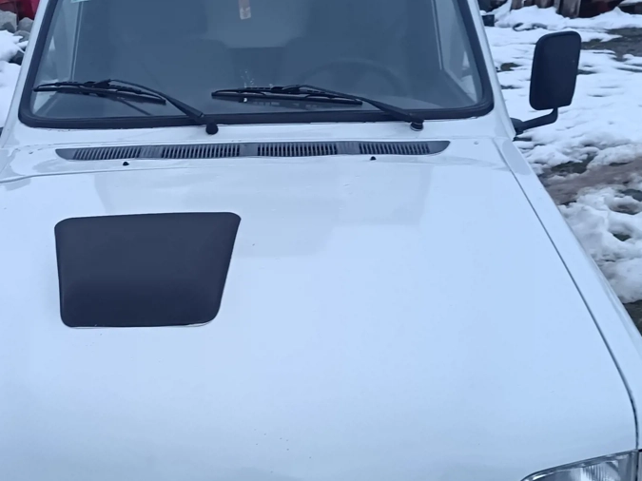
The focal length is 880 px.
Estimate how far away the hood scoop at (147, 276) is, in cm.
180.6
